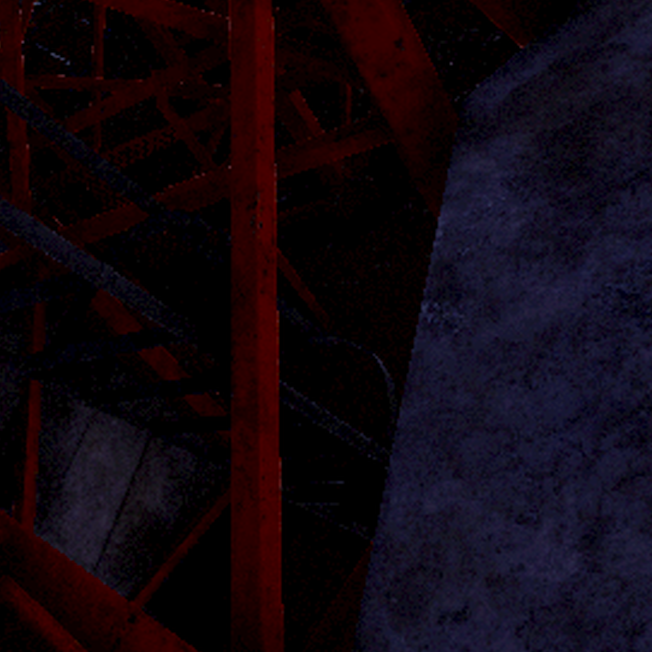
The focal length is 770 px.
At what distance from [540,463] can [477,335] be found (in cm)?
44

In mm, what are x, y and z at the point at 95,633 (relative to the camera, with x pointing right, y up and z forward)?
(-385, -513, 1219)

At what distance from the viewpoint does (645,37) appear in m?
2.68

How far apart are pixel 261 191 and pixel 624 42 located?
1.45m

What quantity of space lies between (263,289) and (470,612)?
85 centimetres

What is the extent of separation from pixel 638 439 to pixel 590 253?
0.59m

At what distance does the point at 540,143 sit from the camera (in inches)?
102

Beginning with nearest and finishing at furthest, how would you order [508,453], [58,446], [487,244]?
[508,453] → [487,244] → [58,446]

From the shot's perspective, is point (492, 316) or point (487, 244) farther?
point (487, 244)

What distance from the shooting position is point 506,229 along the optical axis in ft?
7.87

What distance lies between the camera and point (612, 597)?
1.58 meters

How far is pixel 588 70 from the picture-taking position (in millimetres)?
2715

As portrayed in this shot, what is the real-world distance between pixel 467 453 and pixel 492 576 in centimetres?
32

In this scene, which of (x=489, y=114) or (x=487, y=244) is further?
(x=489, y=114)

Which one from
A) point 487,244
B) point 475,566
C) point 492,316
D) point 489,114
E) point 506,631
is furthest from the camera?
point 489,114

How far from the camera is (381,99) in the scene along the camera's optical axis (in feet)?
9.77

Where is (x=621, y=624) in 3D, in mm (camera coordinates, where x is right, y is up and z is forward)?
(526, -552, 1541)

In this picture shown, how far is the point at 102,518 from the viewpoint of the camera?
4.57m

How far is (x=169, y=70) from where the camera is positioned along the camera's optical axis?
176 inches

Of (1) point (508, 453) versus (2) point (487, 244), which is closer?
(1) point (508, 453)

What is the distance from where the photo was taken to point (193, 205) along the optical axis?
11.9 feet

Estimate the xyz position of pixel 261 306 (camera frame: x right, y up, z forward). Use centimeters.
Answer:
(-17, 5, 188)

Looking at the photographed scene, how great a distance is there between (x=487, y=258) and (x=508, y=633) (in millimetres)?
1099
